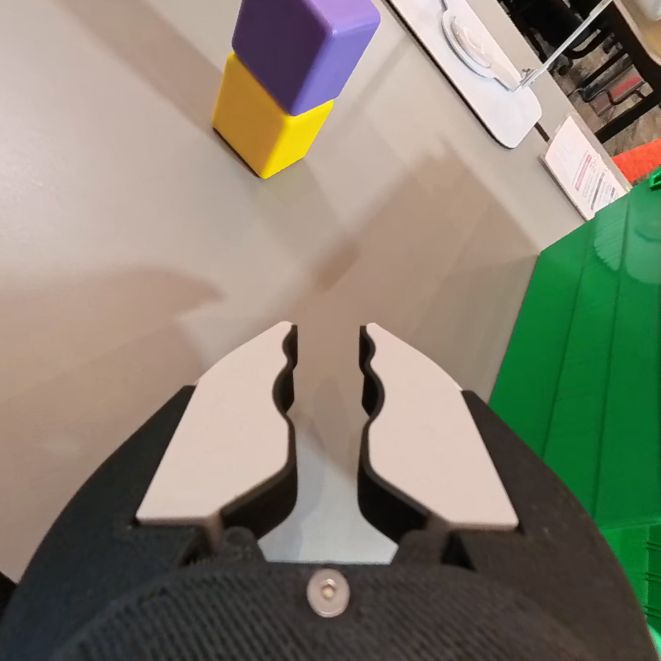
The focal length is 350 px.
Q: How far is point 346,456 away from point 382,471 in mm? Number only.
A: 107
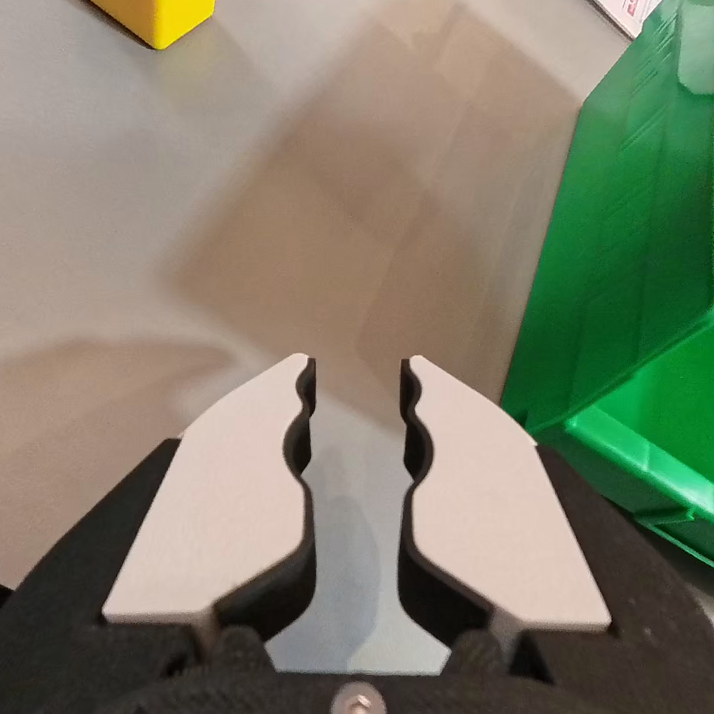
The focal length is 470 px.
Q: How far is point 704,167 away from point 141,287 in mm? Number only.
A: 187
